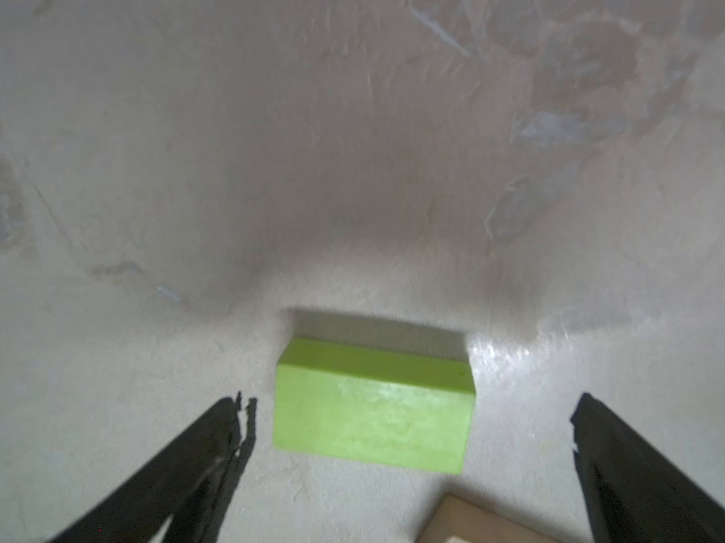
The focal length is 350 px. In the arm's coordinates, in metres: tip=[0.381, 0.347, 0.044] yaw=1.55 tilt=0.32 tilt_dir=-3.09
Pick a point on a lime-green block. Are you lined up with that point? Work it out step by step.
Lime-green block: at (370, 405)
Where the gripper would land: (411, 403)
Gap right in the picture ≈ -0.012 m
Gap up in the picture ≈ -0.001 m
Picture right, in the arm's axes = (cos(yaw), sin(yaw)) = (cos(1.55), sin(1.55)) = (0.021, 1.000)
Picture up, in the arm's axes = (-sin(yaw), cos(yaw)) = (-1.000, 0.021)
Move = gap right · picture right + gap up · picture up = -0.012 · (0.021, 1.000) + (-0.001) · (-1.000, 0.021) = (0.001, -0.012) m
Target = tip + move = (0.381, 0.347) + (0.001, -0.012) = (0.382, 0.335) m
Distance to move = √(0.001² + (-0.012)²) = 0.012 m
Lined up (within 0.02 m)? 0.012 < 0.02, so yes
